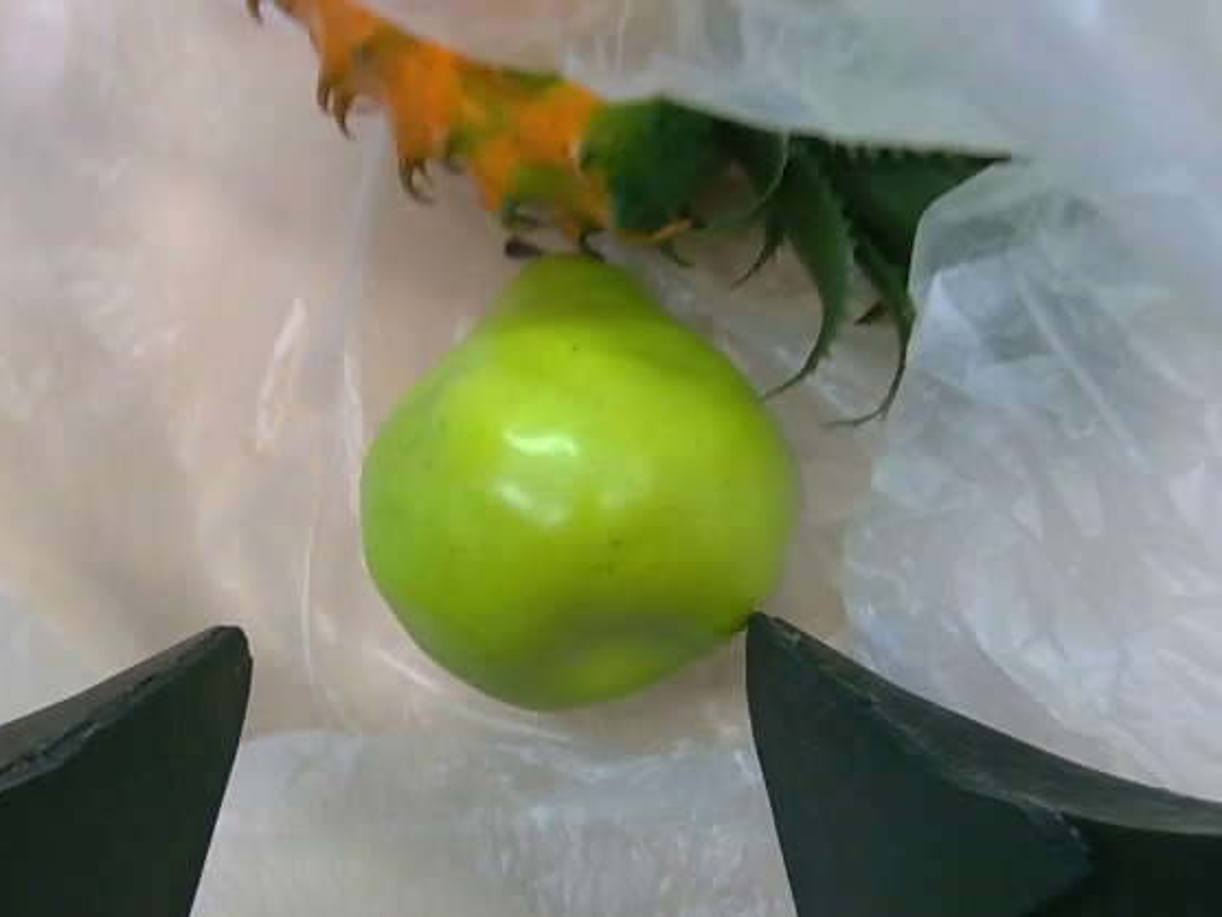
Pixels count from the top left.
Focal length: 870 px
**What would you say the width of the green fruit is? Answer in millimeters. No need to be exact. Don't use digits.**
sixty-seven millimetres

